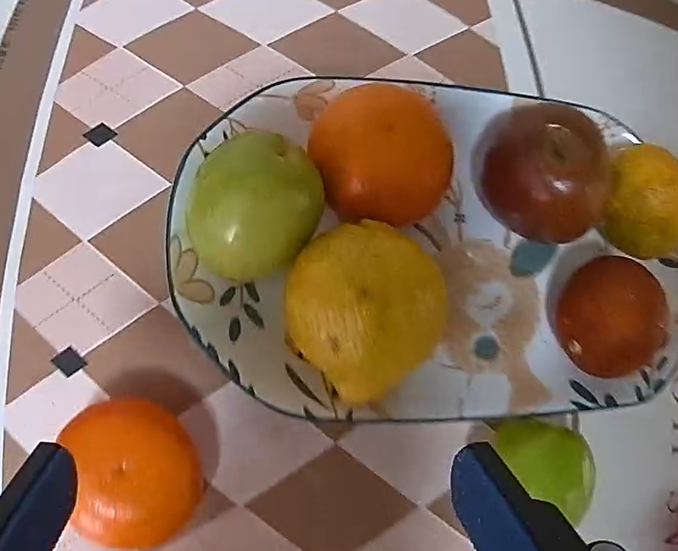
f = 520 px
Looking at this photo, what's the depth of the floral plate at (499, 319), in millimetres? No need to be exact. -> 241 mm
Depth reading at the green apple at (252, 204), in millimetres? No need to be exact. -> 184 mm
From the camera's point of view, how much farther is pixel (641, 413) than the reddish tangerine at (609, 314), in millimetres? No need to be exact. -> 51 mm
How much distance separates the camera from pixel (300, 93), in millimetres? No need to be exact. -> 240 mm
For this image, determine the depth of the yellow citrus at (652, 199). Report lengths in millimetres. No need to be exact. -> 213 mm
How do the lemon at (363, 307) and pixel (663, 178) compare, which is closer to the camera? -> The lemon at (363, 307)
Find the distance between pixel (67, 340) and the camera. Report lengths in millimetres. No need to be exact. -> 221 mm
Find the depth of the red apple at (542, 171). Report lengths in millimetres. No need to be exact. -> 206 mm
